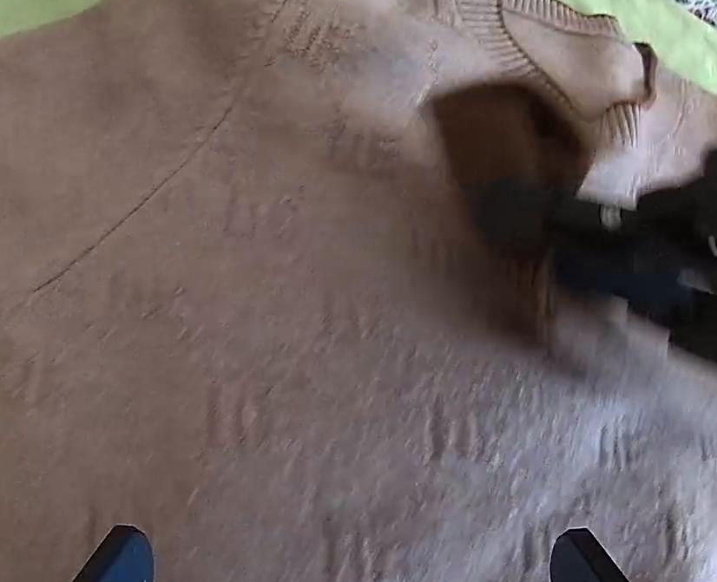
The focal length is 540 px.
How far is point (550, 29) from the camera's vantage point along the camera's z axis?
0.901ft

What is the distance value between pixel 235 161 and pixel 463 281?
0.096m

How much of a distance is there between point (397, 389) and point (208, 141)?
0.374 feet

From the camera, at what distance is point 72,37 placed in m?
0.202

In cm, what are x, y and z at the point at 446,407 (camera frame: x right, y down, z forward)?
(3.0, 3.9, 17.6)

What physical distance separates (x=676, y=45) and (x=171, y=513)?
41.9 centimetres

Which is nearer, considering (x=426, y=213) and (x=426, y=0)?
(x=426, y=213)

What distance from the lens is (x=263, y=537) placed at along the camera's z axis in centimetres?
14.0

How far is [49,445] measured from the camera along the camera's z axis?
0.435ft

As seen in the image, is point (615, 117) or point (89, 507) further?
point (615, 117)

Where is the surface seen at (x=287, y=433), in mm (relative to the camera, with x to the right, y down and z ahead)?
(-21, 43, 157)

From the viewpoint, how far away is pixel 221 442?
0.150m

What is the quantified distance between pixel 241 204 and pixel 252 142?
0.027 m

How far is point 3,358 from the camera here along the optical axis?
0.146 metres

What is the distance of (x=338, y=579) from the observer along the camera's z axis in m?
0.140

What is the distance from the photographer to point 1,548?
0.119m

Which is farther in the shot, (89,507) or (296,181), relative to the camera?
(296,181)

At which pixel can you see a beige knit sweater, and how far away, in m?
(292,340), 0.170 m
